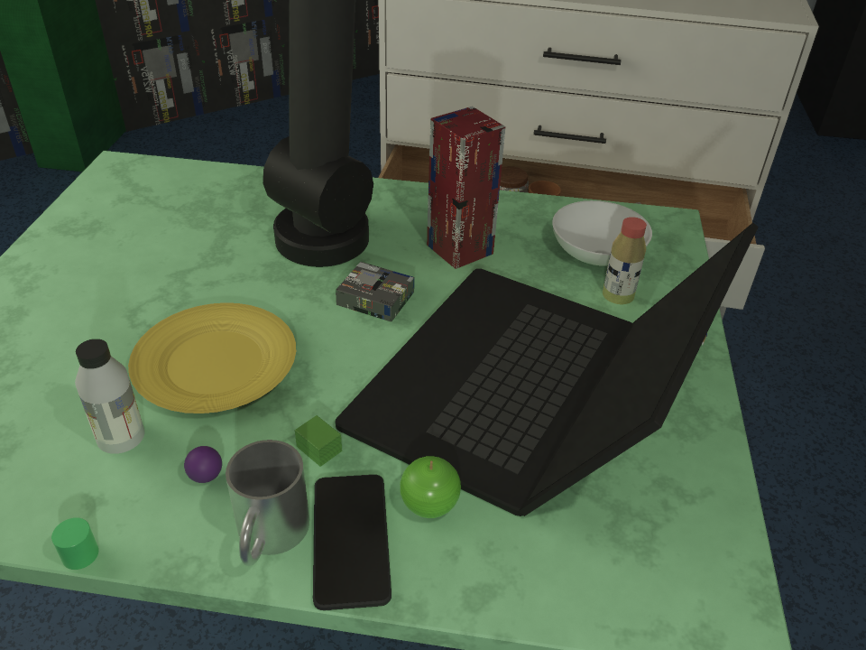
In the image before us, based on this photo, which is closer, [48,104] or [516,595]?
[516,595]

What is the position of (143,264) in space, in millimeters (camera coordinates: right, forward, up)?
(-402, 1104, 83)

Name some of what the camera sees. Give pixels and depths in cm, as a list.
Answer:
- bottle (107, 398): 79.6 cm
- box (464, 185): 103.4 cm

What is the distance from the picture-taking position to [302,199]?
1052 millimetres

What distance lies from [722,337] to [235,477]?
0.63 m

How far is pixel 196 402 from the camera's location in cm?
89.1

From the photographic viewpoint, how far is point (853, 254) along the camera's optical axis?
96.11 inches

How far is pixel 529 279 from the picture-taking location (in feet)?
3.62

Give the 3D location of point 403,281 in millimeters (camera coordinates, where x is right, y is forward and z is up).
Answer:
(-39, 1049, 58)

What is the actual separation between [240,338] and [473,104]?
933 mm

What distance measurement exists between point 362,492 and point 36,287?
0.57 metres

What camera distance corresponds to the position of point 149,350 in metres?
0.95

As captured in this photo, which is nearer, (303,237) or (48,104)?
(303,237)

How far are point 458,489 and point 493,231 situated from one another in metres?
0.46

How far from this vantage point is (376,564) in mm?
743

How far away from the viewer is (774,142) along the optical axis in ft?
5.38

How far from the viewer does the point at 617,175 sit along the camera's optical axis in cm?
186.3

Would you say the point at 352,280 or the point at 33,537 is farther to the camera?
the point at 352,280
